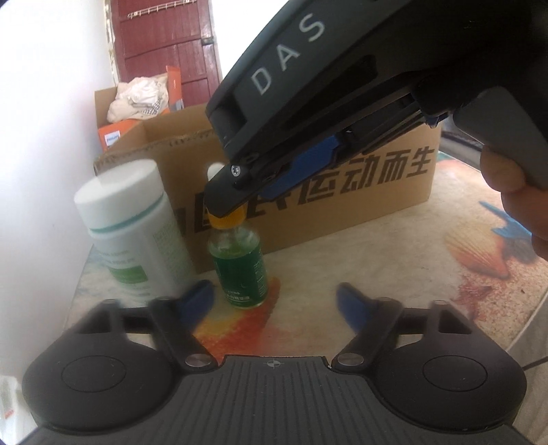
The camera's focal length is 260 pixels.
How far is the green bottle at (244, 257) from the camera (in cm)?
15.2
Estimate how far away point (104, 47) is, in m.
1.183
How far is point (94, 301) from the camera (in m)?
0.178
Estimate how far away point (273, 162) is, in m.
0.076
